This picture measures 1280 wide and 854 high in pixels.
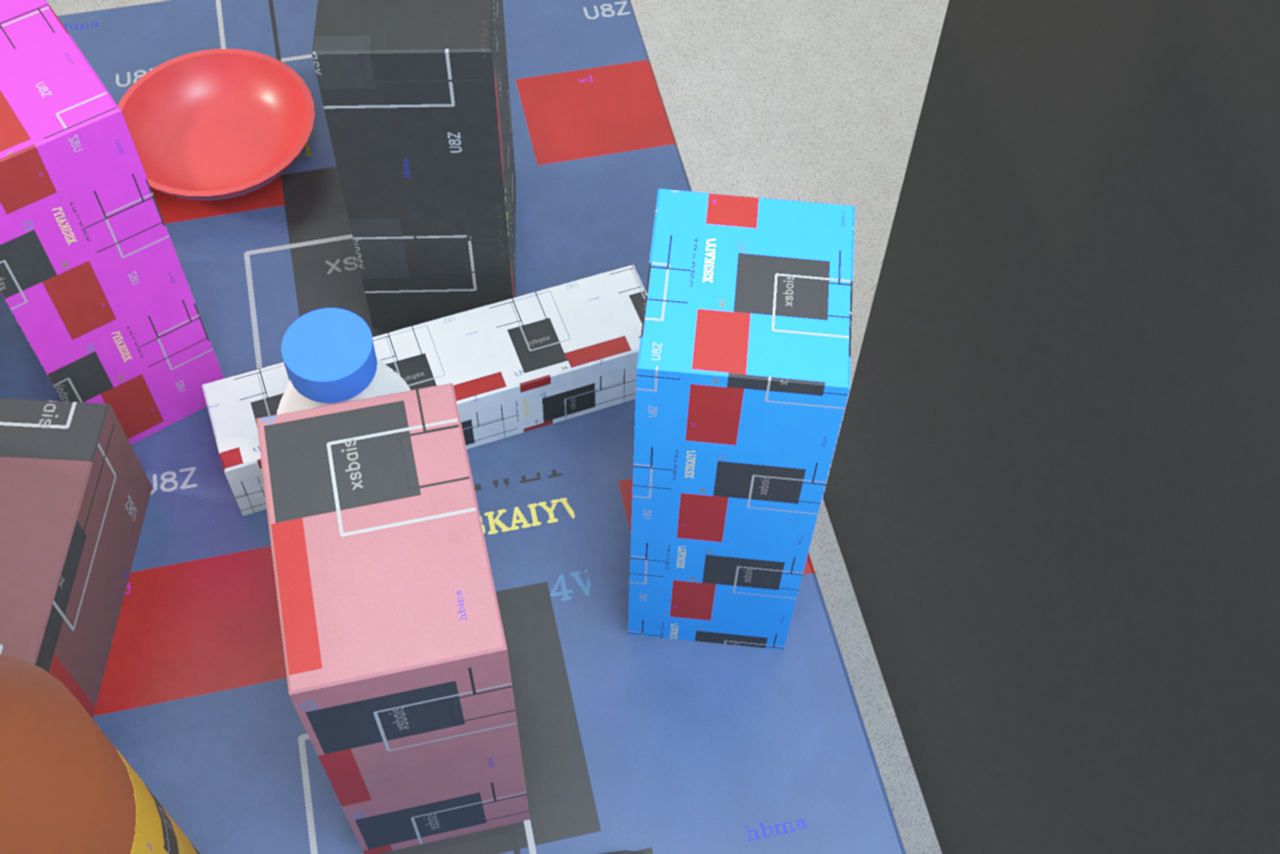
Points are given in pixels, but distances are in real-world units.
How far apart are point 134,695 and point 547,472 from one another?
18.7 centimetres

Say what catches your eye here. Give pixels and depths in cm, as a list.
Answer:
- box (736, 411): 44.9 cm

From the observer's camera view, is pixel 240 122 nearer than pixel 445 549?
No

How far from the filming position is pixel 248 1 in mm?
783

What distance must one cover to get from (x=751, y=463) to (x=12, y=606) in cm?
26.7

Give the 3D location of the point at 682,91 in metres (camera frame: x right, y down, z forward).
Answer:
(0.050, -0.396, 1.755)

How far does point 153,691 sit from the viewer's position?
578 mm

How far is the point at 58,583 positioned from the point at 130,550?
0.238ft

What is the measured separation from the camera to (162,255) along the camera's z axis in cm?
56.5

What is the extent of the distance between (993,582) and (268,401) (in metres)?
0.599

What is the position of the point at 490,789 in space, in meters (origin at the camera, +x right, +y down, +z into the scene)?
(-0.052, 0.126, 0.516)

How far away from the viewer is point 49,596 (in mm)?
527

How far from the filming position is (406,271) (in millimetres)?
637

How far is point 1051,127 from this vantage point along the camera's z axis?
2.688ft

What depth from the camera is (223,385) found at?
0.609m

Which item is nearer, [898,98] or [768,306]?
[768,306]

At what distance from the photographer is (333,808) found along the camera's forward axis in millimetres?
555

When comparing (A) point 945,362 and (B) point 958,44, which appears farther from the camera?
(A) point 945,362
